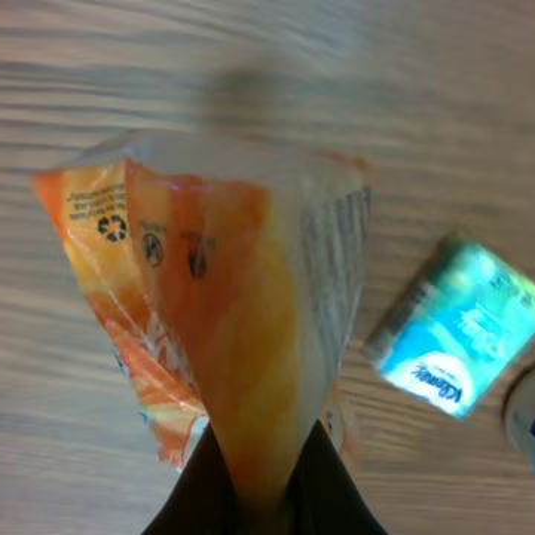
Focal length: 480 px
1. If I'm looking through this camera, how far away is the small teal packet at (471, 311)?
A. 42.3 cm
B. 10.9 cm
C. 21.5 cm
C
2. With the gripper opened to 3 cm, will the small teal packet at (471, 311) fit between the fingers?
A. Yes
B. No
B
